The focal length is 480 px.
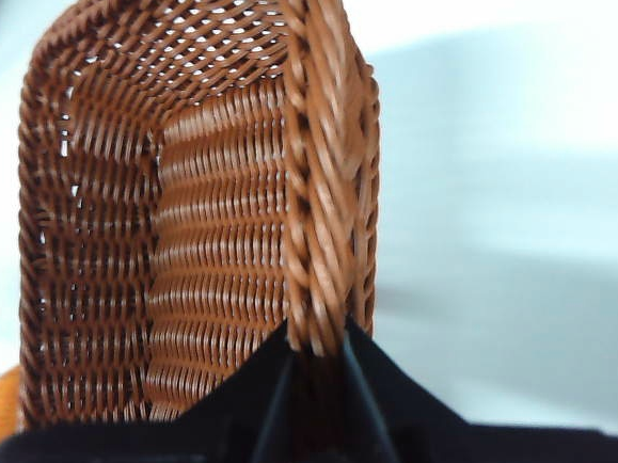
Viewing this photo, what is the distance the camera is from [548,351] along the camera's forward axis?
22.5 cm

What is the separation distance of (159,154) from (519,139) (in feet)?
0.637

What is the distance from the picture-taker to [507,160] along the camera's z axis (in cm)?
25.7

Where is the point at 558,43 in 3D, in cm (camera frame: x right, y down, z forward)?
(13.6, -10.3, 26.2)

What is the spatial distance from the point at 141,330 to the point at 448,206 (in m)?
0.178

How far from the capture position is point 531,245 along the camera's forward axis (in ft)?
0.789

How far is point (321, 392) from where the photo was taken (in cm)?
10.9

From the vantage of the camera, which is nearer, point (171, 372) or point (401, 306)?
point (171, 372)

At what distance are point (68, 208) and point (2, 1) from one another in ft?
1.557

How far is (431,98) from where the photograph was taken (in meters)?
0.287

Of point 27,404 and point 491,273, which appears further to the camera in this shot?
point 491,273

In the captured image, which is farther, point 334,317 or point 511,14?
point 511,14

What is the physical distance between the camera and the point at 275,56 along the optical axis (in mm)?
207

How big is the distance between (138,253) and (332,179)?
6.90 inches

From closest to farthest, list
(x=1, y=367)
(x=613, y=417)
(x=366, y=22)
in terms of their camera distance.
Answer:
(x=613, y=417), (x=366, y=22), (x=1, y=367)

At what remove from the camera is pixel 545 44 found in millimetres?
265

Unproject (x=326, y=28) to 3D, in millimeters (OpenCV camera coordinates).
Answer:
(4, -48, 115)

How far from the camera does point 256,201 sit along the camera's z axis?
21.4 cm

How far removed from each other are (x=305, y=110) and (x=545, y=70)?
0.668 ft

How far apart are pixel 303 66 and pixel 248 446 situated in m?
0.085

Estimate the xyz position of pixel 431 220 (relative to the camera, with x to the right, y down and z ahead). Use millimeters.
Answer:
(69, -6, 267)

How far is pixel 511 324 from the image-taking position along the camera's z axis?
23.5 cm

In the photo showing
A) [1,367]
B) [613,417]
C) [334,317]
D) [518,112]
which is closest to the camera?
[334,317]
